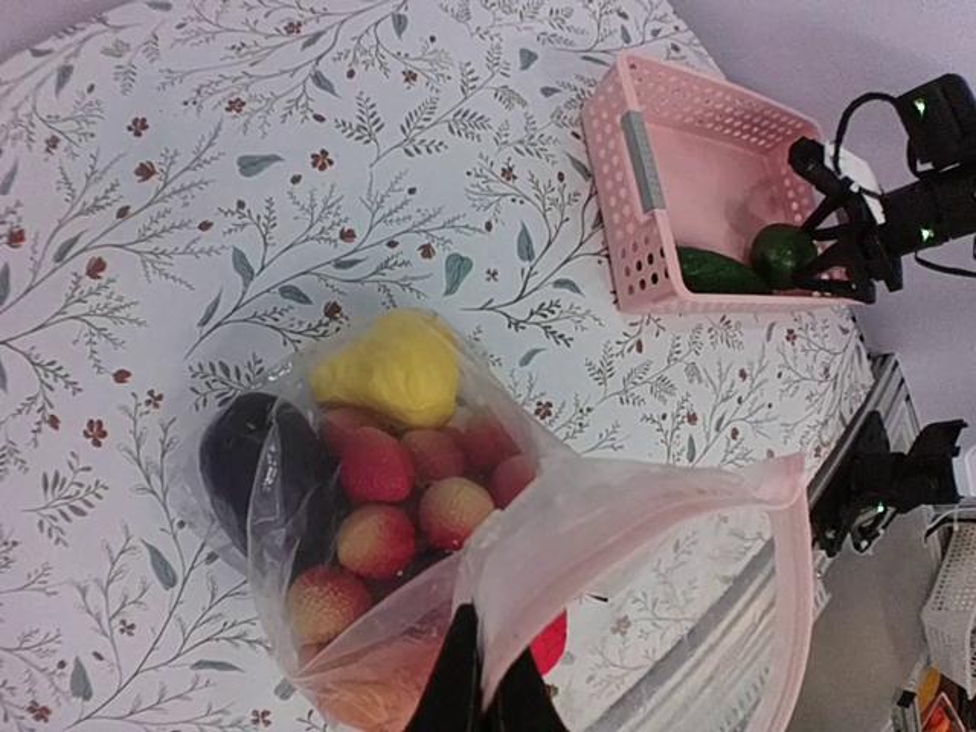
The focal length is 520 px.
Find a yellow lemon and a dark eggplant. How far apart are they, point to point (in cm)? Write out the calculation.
Yellow lemon: at (394, 366), depth ≈ 26.2 cm
Dark eggplant: at (246, 465), depth ≈ 26.1 cm
Difference in the image plane ≈ 10.0 cm
Depth difference = 26.2 - 26.1 = 0.1 cm
Straight-line distance = √(difference in the image plane² + depth difference²) = √(10.0² + 0.1²) = 10.0 cm
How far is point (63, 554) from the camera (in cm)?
23.4
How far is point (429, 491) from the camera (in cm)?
23.5
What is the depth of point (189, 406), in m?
0.282
